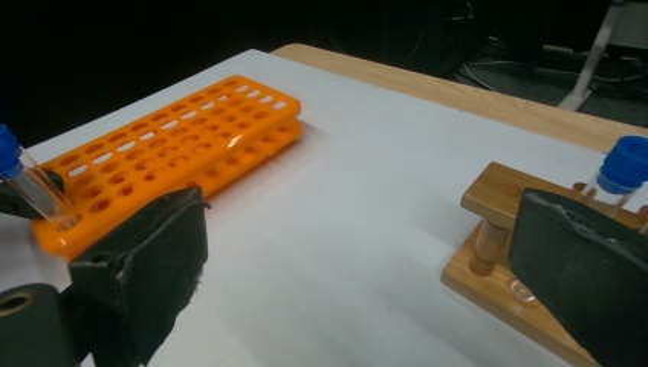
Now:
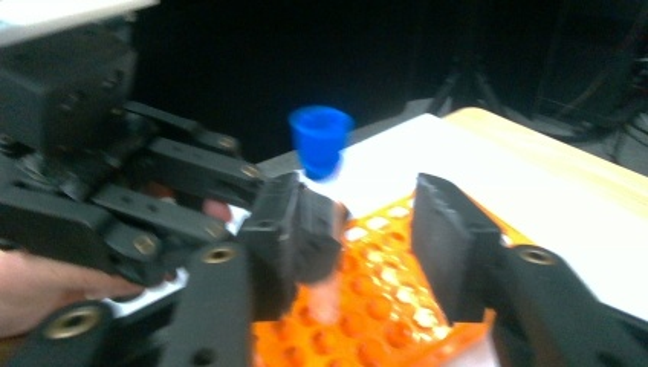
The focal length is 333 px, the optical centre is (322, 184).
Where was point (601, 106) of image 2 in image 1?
[430, 58]
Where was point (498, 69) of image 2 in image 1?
[348, 34]
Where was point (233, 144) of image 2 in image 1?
moved
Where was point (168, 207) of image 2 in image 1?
out of view
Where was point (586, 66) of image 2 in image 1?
[411, 25]
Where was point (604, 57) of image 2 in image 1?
[422, 16]
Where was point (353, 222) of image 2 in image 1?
[161, 109]
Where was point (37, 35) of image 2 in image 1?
out of view
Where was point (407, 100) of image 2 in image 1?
hidden
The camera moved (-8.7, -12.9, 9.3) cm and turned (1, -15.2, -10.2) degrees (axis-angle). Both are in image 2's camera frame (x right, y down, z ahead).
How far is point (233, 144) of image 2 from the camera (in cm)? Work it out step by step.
Same point in image 1: it moved, so can't triangulate
Depth by eye ≈ 16.1 cm
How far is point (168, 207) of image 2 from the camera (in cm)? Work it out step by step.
Same point in image 1: out of view, so can't triangulate
Depth by eye ≈ 12.0 cm
